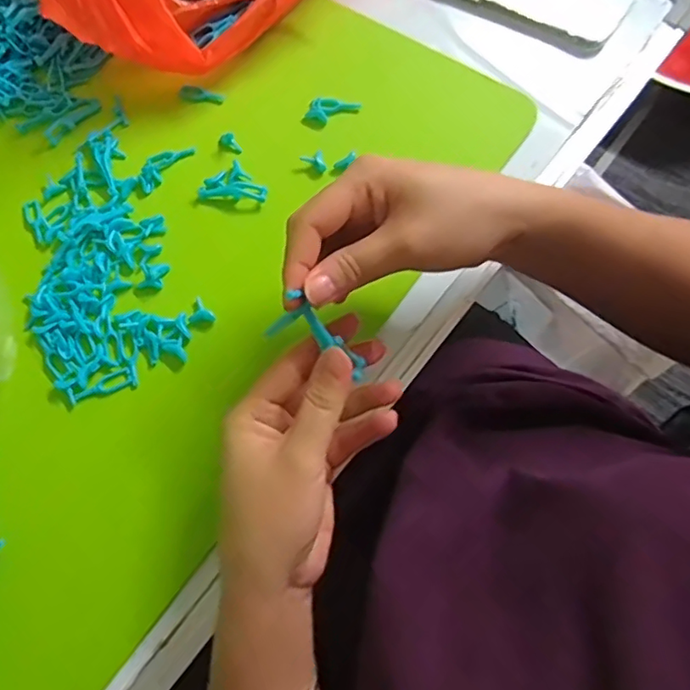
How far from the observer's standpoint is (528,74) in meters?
0.43

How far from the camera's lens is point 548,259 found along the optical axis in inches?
13.25

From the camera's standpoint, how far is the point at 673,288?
36.4 cm

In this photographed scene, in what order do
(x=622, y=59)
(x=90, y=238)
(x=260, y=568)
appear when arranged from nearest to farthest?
(x=260, y=568) → (x=90, y=238) → (x=622, y=59)

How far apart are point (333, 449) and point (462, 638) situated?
10.2 cm

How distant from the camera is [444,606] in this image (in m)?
0.31

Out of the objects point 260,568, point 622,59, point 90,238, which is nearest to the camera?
point 260,568

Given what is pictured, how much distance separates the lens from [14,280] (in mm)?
374

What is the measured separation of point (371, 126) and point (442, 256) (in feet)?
0.58

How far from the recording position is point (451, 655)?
0.28 meters

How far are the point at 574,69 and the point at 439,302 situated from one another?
0.22 m

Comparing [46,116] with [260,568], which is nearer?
[260,568]

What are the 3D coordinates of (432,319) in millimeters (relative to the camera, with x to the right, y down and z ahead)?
(55, -20, 387)

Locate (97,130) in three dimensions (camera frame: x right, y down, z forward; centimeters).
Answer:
(-19.4, -16.8, 40.2)

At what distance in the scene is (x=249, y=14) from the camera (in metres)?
0.39

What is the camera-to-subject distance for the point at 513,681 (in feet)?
0.86

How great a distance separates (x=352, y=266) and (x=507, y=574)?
16.3cm

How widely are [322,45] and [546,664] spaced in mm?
409

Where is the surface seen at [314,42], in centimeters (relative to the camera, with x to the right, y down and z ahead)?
(-2.4, -24.6, 42.8)

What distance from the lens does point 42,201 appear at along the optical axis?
1.284 ft

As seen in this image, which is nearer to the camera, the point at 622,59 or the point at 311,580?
the point at 311,580

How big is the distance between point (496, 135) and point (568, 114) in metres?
0.05
